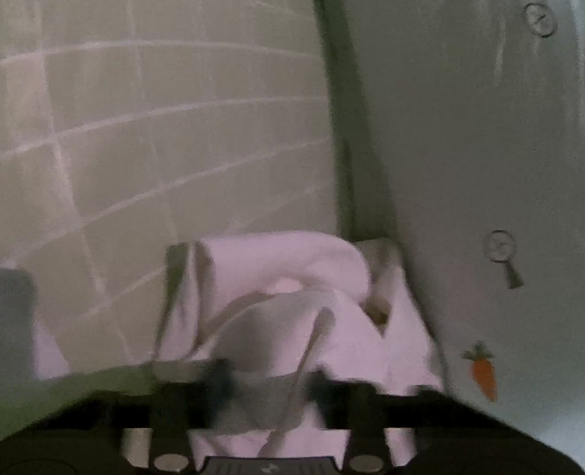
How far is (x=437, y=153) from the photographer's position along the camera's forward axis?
223 mm

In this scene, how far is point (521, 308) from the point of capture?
8.34 inches

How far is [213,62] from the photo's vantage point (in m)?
0.160

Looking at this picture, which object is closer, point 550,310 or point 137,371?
point 137,371

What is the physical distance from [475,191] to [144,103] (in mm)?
216

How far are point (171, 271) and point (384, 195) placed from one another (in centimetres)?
17.7

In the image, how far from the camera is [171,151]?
146 millimetres

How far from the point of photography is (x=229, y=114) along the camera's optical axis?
0.577 feet

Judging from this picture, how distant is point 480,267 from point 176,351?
0.726ft

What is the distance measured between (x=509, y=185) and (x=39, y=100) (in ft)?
0.881

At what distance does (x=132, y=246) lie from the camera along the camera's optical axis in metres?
0.133

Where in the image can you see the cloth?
(282, 303)

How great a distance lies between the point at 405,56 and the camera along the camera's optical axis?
21.1cm

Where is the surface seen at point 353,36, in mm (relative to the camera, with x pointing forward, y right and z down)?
(228, 51, -165)

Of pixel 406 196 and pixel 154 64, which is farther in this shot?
pixel 406 196

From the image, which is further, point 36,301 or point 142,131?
point 142,131

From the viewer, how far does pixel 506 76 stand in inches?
6.80

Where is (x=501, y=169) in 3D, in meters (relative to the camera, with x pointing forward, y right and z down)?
(0.198, 0.148, -0.054)
